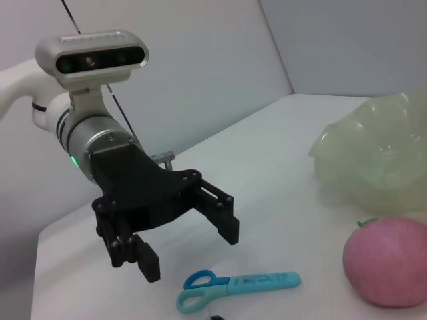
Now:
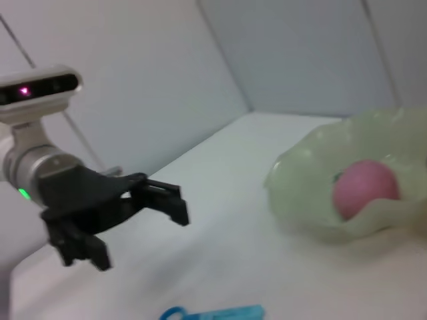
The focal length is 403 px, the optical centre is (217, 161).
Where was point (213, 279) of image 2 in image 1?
[247, 246]
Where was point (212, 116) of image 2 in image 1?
[252, 96]
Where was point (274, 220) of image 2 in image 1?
[315, 193]
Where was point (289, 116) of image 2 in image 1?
[334, 98]
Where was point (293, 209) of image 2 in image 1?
[339, 177]
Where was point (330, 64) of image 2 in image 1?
[386, 38]
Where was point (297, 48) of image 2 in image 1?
[351, 21]
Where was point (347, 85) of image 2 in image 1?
[403, 62]
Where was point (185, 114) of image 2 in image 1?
[225, 91]
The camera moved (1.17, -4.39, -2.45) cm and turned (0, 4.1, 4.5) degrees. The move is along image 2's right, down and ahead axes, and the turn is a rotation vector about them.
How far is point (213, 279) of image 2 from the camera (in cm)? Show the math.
Same point in image 1: (247, 246)
Lens distortion: small
Corrected for the turn = (247, 246) rotated by (0, -4.1, -4.5) degrees = (225, 244)
Disparity in y = 244 - 279 = -35 px
Pixels from centre = 244 - 161 = 83 px
Depth = (focal length * move down - pixels from centre * move ahead) / disparity = (403 * (-4.39) - 83 * (-2.45)) / (-35) = (-1769.17 - (-203.35)) / (-35) = -1565.82 / (-35) = 44.7 cm
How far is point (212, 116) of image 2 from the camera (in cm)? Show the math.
Same point in image 1: (252, 96)
Lens distortion: small
Corrected for the turn = (252, 96) rotated by (0, -4.1, -4.5) degrees = (218, 95)
Disparity in y = 95 - 116 = -21 px
Pixels from centre = 95 - 161 = -66 px
Depth = (focal length * move down - pixels from centre * move ahead) / disparity = (403 * (-4.39) - (-66) * (-2.45)) / (-21) = (-1769.17 - 161.7) / (-21) = -1930.87 / (-21) = 91.9 cm
